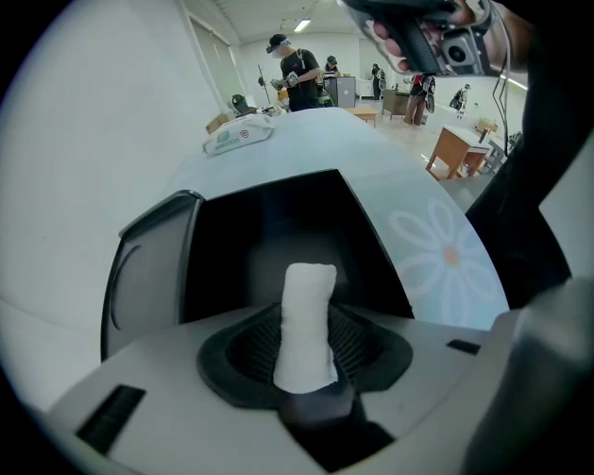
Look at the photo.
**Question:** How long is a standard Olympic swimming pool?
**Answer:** 50 metres

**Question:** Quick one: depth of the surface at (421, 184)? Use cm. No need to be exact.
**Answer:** 16 centimeters

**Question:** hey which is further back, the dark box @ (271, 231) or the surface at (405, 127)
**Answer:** the surface at (405, 127)

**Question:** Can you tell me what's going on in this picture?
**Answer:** A gripper holds a white rolled item near a dark open container on a pale flower-patterned table, with people and desks in the room behind.

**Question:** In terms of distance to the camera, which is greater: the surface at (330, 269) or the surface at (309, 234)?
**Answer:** the surface at (309, 234)

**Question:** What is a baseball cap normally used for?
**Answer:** It is worn on the head to shade the face and eyes from light.

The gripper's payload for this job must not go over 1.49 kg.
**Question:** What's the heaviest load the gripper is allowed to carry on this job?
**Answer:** 1.49 kg

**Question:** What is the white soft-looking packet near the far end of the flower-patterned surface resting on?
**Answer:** The pale table

